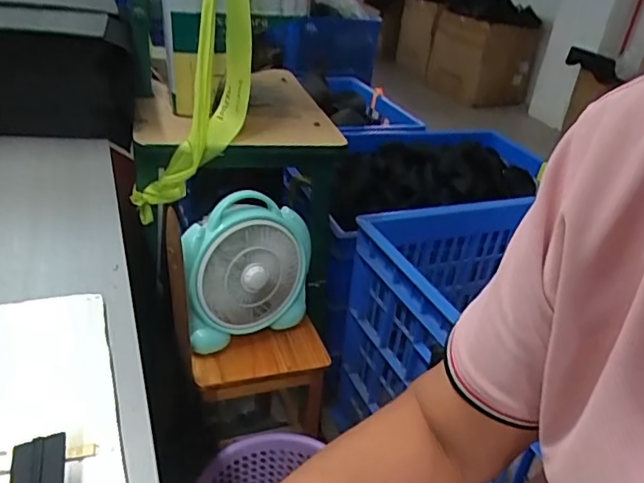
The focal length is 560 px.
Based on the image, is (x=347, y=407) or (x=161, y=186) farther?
(x=347, y=407)

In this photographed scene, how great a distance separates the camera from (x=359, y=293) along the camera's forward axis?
1.078m

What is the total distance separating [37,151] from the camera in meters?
0.795

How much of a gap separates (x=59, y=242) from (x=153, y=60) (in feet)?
2.107

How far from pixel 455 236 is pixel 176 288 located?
592 millimetres

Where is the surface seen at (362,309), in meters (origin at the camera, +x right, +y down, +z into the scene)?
(0.078, 0.129, 1.064)

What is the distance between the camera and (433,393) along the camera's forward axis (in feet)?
1.264

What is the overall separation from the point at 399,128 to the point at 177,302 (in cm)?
141.2

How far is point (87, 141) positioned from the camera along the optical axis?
0.827 metres

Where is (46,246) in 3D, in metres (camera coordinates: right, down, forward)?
(-0.296, 0.005, 0.601)

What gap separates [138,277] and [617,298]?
996mm

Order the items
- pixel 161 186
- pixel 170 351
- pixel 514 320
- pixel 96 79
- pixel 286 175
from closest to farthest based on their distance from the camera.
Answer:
pixel 514 320 → pixel 96 79 → pixel 161 186 → pixel 170 351 → pixel 286 175

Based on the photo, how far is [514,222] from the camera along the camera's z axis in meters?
1.145

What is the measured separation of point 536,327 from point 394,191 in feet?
4.251

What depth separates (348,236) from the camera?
3.783 feet

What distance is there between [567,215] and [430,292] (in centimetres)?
62.2

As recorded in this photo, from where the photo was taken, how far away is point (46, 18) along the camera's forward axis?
0.791m

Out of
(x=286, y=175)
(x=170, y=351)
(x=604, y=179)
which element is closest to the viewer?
(x=604, y=179)

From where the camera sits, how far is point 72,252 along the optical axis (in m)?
0.599

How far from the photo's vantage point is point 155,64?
1126 millimetres

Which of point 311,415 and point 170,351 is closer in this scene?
point 311,415

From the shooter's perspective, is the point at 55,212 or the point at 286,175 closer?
the point at 55,212

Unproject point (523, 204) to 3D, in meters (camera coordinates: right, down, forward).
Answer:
(0.401, -0.072, 1.108)
